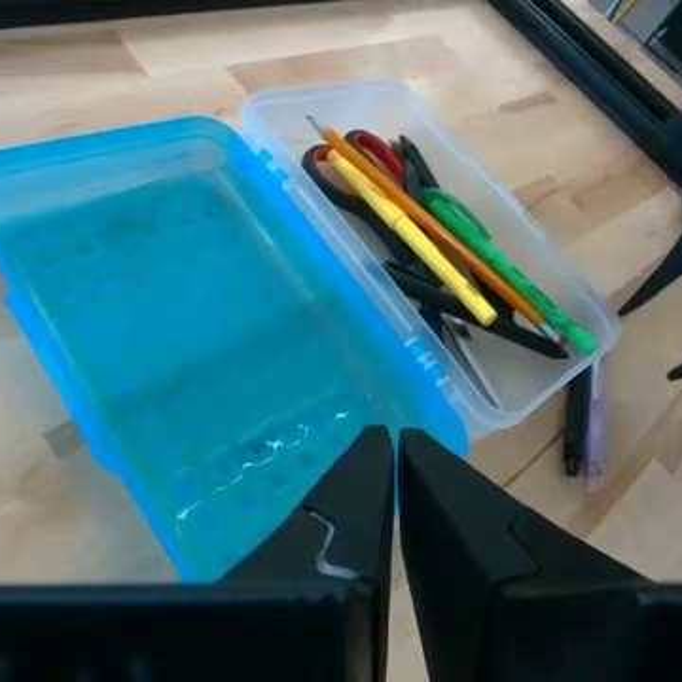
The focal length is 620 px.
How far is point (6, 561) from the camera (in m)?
0.21
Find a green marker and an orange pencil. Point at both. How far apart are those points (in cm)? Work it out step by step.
Green marker: pixel (444, 207), depth ~ 36.5 cm
Orange pencil: pixel (343, 148), depth ~ 35.8 cm
Difference across the image ~ 6.8 cm
Depth difference = 36.5 - 35.8 = 0.7 cm
Straight-line distance = sqrt(difference across the image**2 + depth difference**2) = sqrt(6.8**2 + 0.7**2) = 6.8 cm
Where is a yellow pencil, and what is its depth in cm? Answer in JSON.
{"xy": [381, 205], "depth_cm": 35.1}
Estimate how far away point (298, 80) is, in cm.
42.4
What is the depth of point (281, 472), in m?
0.27
